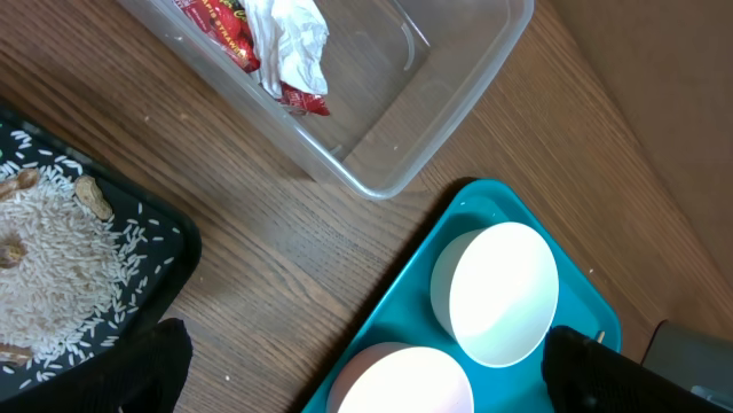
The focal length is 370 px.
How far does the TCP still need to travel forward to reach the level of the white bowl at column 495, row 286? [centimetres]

approx. 20.6 cm

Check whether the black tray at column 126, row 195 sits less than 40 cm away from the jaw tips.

yep

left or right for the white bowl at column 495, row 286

right

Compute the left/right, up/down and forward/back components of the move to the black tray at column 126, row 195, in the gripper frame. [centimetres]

14.8 cm to the left, 2.2 cm down, 13.7 cm forward

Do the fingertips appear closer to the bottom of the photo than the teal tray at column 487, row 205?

yep

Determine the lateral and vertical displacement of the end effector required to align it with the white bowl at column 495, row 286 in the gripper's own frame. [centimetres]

11.8 cm to the right, 14.4 cm down

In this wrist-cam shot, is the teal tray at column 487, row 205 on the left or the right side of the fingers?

right

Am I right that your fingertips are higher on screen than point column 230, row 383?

yep

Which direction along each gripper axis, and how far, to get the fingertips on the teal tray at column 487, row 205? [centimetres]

11.3 cm to the right, 8.1 cm down, 24.6 cm forward

